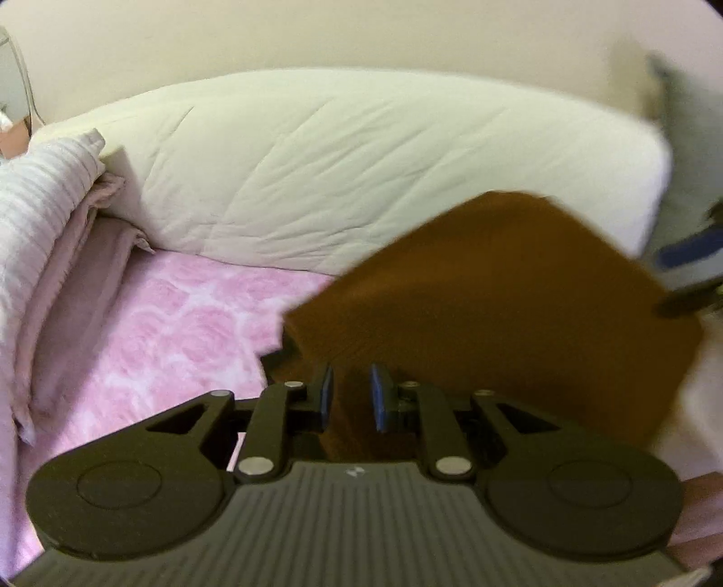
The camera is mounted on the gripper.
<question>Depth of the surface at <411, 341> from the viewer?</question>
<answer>The surface at <411, 341> sits about 18.4 centimeters away.</answer>
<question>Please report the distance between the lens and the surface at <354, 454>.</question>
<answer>The depth is 14.8 centimeters.</answer>
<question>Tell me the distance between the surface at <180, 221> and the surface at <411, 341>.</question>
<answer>The distance is about 46.7 centimeters.</answer>
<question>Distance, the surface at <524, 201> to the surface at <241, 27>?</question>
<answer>About 53.8 centimeters, straight-line.</answer>
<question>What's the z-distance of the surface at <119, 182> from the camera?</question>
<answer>44.9 centimeters, roughly.</answer>
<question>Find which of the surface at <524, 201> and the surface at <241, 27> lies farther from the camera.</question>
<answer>Probably the surface at <241, 27>.</answer>
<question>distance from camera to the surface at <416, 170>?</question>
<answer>It's roughly 35.3 centimeters from the lens.</answer>
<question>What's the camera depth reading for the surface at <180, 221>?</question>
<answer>Looks like 49.5 centimeters.</answer>
